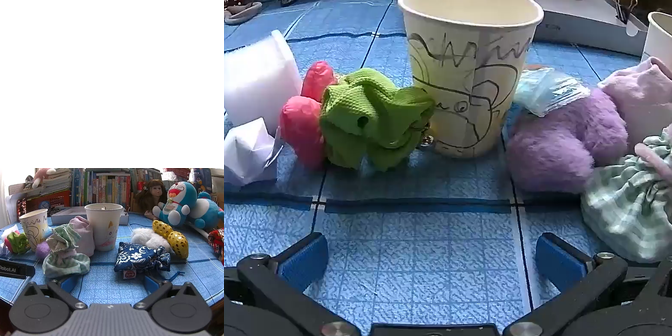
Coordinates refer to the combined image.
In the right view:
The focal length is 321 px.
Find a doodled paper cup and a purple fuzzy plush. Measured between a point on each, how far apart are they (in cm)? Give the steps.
Doodled paper cup: pixel (469, 69), depth ~ 14.8 cm
Purple fuzzy plush: pixel (560, 145), depth ~ 16.1 cm
Difference in the image plane ~ 6.2 cm
Depth difference = 16.1 - 14.8 = 1.3 cm
Distance = sqrt(difference in the image plane**2 + depth difference**2) = sqrt(6.2**2 + 1.3**2) = 6.3 cm
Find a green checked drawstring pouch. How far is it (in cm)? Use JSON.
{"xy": [646, 211], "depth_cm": 13.1}
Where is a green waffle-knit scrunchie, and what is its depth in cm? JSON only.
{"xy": [374, 119], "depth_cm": 14.8}
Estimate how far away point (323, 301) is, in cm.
13.0
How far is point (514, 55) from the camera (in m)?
0.15
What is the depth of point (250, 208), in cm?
16.3
